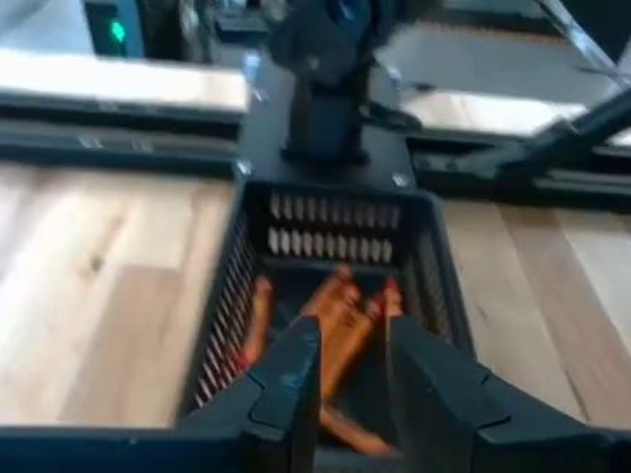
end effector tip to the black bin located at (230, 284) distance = 12.1 cm.
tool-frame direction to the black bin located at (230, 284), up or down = Down.
